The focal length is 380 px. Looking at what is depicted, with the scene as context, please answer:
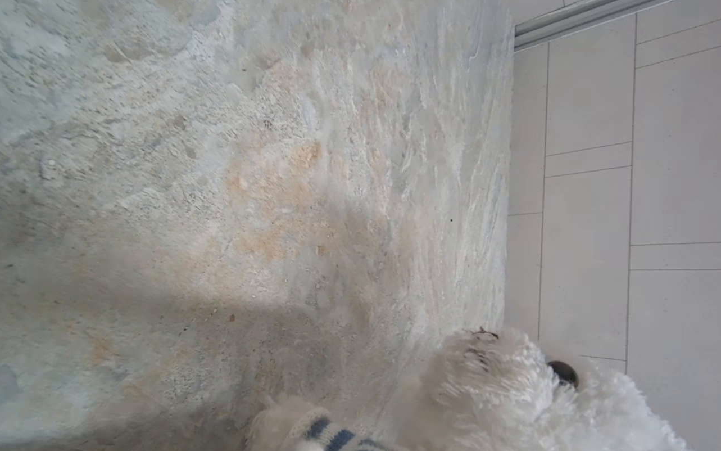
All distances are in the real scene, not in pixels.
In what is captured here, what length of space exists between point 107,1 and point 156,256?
0.321 ft

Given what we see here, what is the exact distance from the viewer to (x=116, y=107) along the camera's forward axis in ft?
0.492

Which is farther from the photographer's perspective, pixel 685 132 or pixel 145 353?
pixel 685 132

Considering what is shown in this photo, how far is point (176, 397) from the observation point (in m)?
0.158

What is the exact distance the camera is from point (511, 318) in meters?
0.751

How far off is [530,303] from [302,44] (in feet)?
2.119

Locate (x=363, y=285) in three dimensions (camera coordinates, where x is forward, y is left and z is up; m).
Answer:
(0.307, 0.000, -0.047)

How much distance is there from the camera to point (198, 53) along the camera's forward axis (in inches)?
7.40

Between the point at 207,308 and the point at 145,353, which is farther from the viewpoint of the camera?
the point at 207,308

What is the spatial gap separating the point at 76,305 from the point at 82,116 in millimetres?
69

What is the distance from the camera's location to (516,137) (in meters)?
0.815

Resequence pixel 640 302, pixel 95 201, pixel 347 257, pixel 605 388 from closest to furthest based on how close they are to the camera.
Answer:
pixel 95 201
pixel 605 388
pixel 347 257
pixel 640 302

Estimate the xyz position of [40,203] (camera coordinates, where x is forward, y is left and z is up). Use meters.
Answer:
(0.122, 0.116, 0.008)

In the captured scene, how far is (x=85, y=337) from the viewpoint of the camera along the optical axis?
0.128 metres

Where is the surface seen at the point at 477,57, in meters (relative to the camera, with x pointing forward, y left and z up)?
(0.590, -0.153, 0.210)

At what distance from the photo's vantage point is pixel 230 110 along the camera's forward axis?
202 millimetres

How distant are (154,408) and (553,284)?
2.378ft

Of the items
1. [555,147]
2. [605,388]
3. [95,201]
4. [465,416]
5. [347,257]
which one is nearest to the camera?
[95,201]

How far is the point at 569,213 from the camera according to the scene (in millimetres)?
743

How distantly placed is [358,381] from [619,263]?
0.584 meters

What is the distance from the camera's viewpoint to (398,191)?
0.366 meters

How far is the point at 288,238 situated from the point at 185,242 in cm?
7.3

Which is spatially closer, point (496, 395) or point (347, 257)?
point (496, 395)
